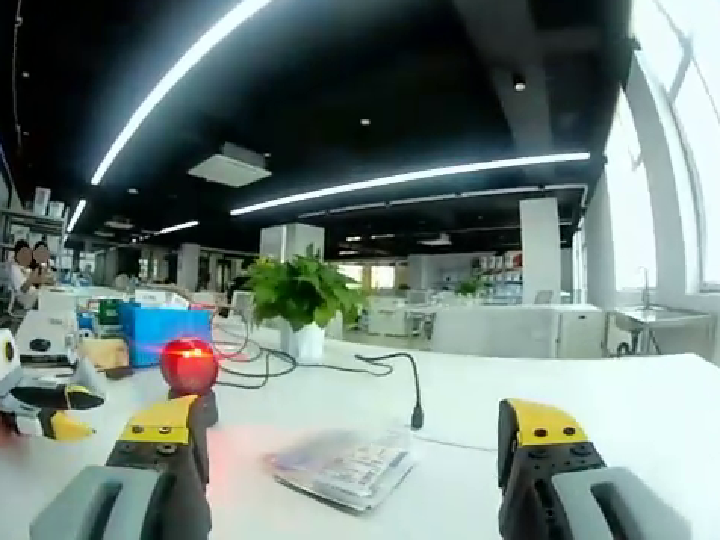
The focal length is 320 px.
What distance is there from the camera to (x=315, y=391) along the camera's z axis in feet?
2.13

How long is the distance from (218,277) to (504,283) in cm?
499.7

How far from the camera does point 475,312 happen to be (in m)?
1.10

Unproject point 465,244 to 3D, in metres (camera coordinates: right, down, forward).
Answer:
(1.844, -0.439, 5.421)

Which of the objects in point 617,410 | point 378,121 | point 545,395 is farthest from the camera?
point 378,121

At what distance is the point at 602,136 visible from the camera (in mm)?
2750

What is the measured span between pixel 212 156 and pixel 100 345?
12.020 ft

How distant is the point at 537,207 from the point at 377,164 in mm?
2888

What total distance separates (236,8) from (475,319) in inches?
84.73

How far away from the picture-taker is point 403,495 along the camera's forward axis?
28.2cm

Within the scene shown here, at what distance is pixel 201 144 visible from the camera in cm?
351.5

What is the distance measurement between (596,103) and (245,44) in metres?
3.32

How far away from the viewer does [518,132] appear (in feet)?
9.96

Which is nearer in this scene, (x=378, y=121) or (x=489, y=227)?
(x=378, y=121)

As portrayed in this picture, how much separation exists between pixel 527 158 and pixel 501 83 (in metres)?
1.39

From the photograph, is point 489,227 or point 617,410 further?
point 489,227

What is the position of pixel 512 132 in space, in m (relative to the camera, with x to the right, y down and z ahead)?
(1.702, -1.521, 3.063)

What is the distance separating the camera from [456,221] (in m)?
5.40

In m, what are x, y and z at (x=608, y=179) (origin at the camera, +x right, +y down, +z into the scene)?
(3.165, -1.104, 3.055)

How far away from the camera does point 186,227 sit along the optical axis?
209.81 inches

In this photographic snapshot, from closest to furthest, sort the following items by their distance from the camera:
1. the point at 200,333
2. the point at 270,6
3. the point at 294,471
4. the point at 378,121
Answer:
the point at 294,471 → the point at 200,333 → the point at 270,6 → the point at 378,121

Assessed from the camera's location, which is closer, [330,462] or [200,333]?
[330,462]

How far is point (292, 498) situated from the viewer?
0.27m
